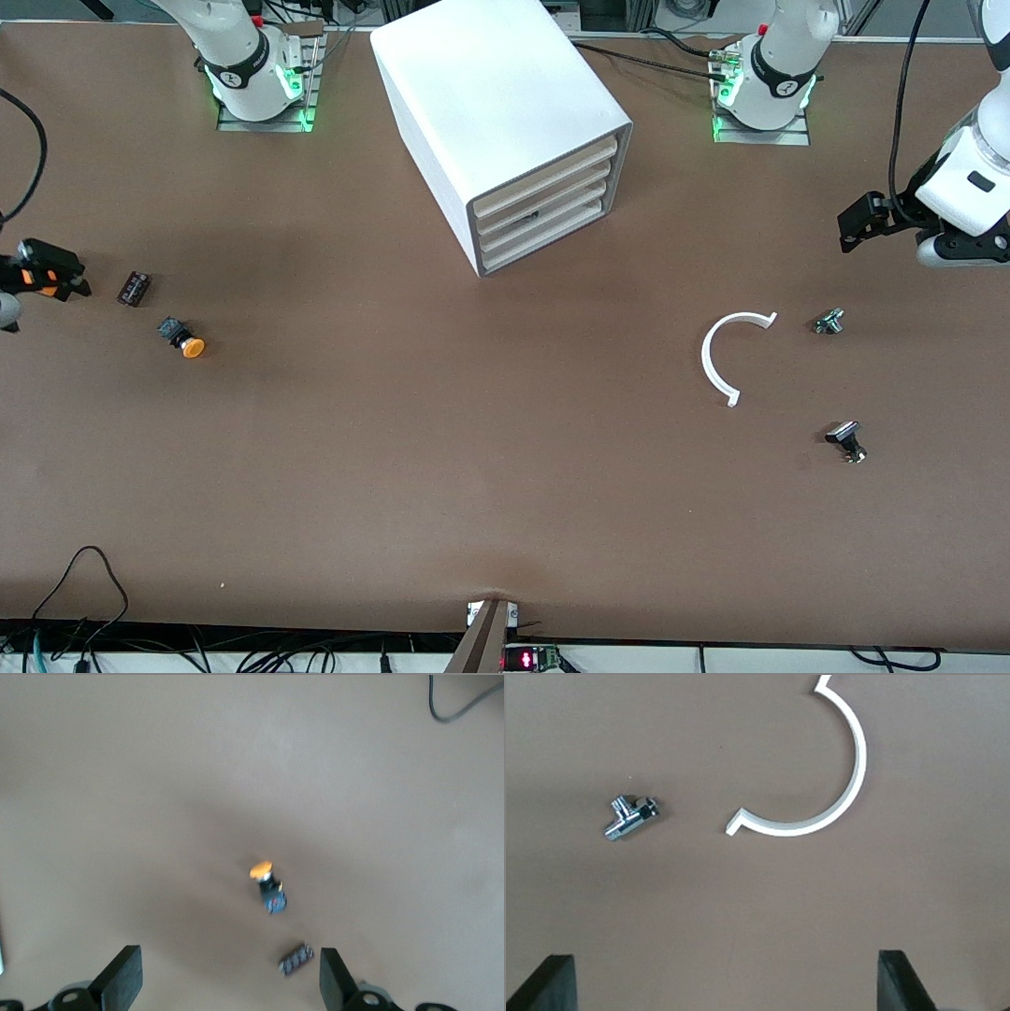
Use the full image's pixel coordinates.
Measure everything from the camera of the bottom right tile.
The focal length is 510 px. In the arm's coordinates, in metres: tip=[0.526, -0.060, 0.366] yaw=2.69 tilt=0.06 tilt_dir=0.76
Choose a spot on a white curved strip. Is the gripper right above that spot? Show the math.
White curved strip: at (861, 760)
Spot straight below the gripper: (759, 779)
Offset right in the image ≈ 0.103 m
Offset up in the image ≈ 0.020 m
Image right, in the arm's axes = (cos(yaw), sin(yaw)) = (cos(2.69), sin(2.69)) = (-0.900, 0.436)
Image up, in the arm's axes = (-sin(yaw), cos(yaw)) = (-0.436, -0.900)
Move = offset right × image right + offset up × image up = 0.103 × (-0.900, 0.436) + 0.020 × (-0.436, -0.900) = (-0.101, 0.027) m
Target = tip + move = (0.526, -0.060) + (-0.101, 0.027) = (0.425, -0.033) m
Length of the move = √((-0.101)² + 0.027²) = 0.105 m
Lined up (within 0.02 m)? 0.105 ≥ 0.02, so no
